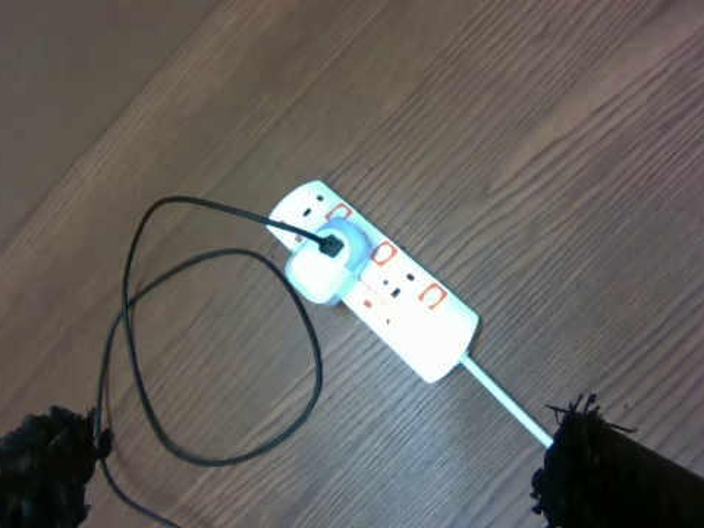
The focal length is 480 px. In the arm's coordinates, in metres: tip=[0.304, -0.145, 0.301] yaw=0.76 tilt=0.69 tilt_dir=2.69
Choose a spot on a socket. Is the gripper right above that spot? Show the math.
Socket: at (404, 302)
Spot straight below the gripper: (435, 381)
Error right in the picture ≈ -0.020 m
Error up in the picture ≈ 0.062 m
Picture right, in the arm's axes = (cos(yaw), sin(yaw)) = (cos(0.76), sin(0.76)) = (0.725, 0.689)
Picture up, in the arm's axes = (-sin(yaw), cos(yaw)) = (-0.689, 0.725)
Move = error right × picture right + error up × picture up = -0.020 × (0.725, 0.689) + 0.062 × (-0.689, 0.725) = (-0.057, 0.031) m
New position = tip + move = (0.304, -0.145) + (-0.057, 0.031) = (0.247, -0.114) m
Length of the move = √((-0.057)² + 0.031²) = 0.065 m
Lined up (within 0.02 m)? 0.065 ≥ 0.02, so no
